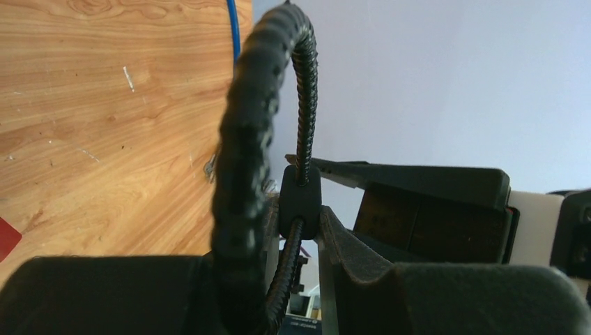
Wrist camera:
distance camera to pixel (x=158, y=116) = 359 millimetres
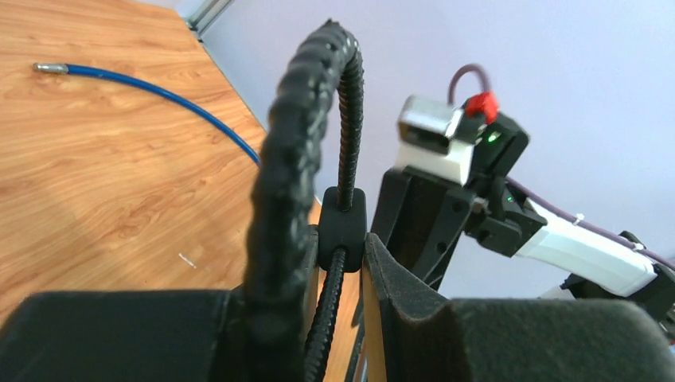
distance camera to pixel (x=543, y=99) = 683 millimetres
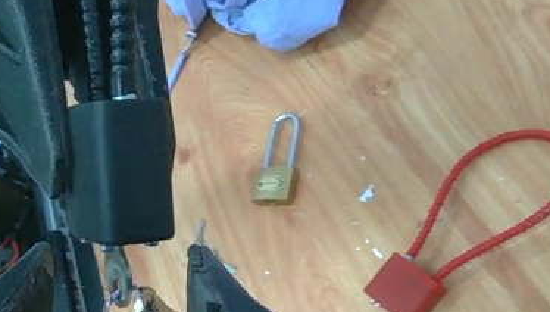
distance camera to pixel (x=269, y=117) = 514 millimetres
